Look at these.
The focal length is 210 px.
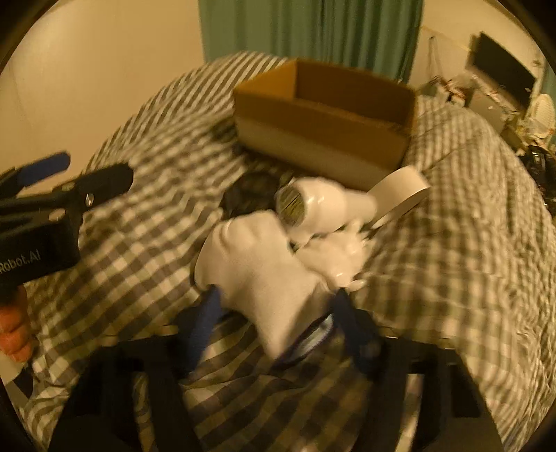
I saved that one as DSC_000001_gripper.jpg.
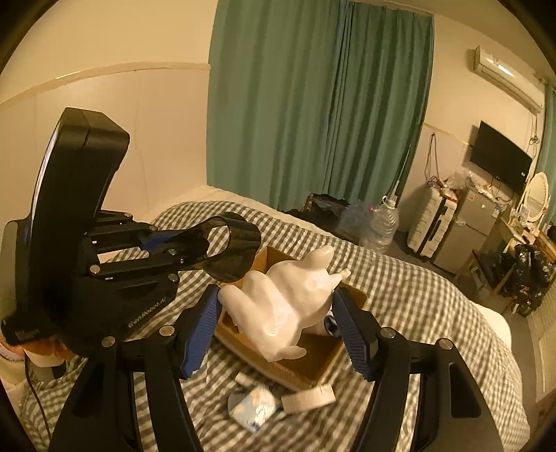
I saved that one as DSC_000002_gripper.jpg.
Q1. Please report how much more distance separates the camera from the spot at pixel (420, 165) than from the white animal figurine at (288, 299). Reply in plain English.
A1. About 161.3 centimeters further away.

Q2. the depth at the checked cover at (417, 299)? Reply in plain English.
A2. Approximately 37.6 centimeters.

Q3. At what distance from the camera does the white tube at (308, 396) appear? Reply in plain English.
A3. Close to 24.0 centimeters.

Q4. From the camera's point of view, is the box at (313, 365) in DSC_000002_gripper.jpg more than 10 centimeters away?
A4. yes

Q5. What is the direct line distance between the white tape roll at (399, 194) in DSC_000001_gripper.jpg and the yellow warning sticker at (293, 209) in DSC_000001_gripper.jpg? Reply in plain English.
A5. Roughly 11.3 centimeters in a straight line.

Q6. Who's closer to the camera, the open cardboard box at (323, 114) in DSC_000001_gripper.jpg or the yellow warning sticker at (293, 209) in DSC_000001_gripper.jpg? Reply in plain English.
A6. The yellow warning sticker is closest.

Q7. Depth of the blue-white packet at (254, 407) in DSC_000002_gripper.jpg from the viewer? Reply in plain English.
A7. That's 24.6 centimeters.

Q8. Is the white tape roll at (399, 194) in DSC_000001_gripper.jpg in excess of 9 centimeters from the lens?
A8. yes

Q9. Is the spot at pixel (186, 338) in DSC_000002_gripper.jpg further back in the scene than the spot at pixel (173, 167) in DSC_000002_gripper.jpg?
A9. no

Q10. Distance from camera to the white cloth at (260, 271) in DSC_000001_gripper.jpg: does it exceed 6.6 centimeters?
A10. yes

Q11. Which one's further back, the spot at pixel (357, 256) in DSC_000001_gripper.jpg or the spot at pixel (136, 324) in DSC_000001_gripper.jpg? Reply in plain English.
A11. My answer is the spot at pixel (357, 256) in DSC_000001_gripper.jpg.

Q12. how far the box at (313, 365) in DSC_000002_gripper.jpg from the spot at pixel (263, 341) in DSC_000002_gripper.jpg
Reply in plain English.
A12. 31.4 centimeters

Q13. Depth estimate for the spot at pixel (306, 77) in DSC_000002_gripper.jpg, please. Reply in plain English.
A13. Its depth is about 132.8 centimeters.

